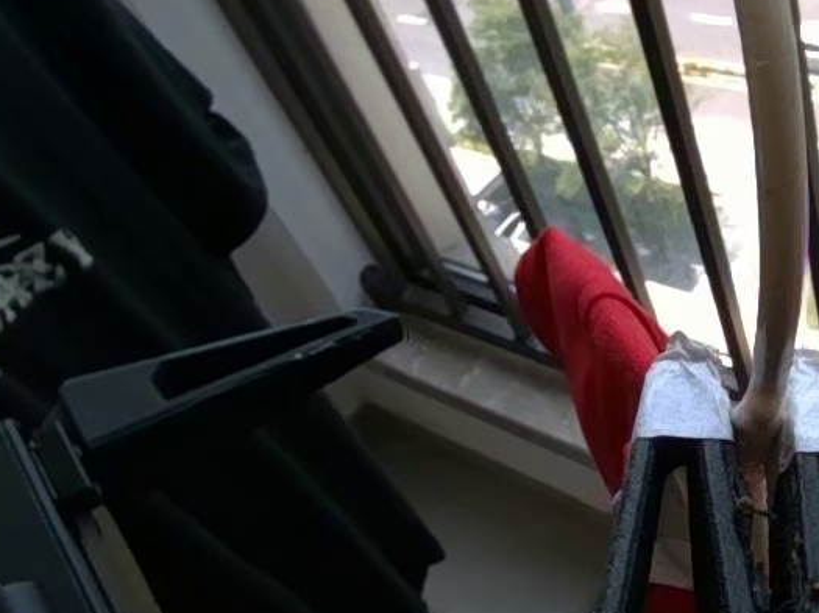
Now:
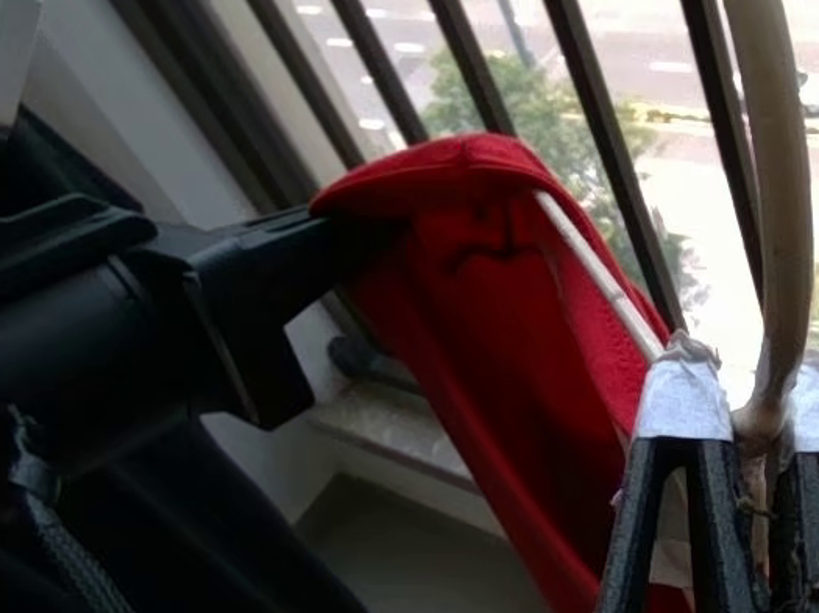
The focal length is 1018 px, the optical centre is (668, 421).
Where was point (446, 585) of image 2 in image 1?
[464, 527]
